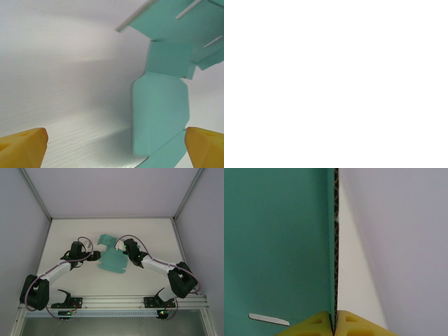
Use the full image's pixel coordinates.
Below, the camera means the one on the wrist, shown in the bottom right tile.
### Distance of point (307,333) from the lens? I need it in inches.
2.8 inches

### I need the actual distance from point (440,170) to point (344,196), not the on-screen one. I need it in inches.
8.1 inches

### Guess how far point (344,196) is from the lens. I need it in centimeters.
44.0 centimeters

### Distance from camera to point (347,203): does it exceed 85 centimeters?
no

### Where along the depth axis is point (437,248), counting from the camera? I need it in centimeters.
41.4 centimeters

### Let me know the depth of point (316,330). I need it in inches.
2.8 inches

